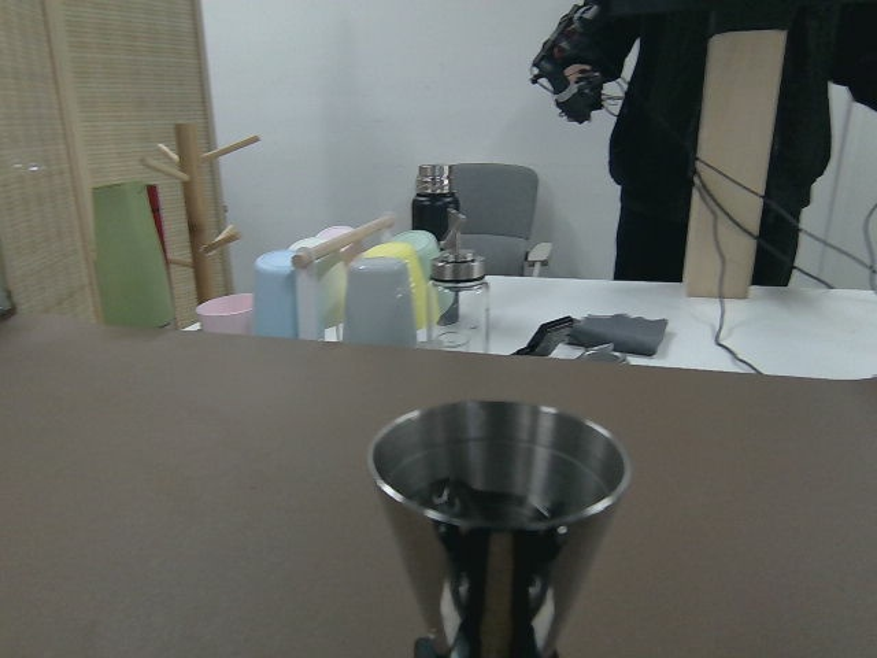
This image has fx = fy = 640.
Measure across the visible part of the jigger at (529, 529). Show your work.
Real size ≈ 4.8 cm
Edges: (393, 529), (604, 529)
Size in the image = 604 - 393 = 211 px
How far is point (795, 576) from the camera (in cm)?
26.8
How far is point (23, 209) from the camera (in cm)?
124.9
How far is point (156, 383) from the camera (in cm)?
48.4
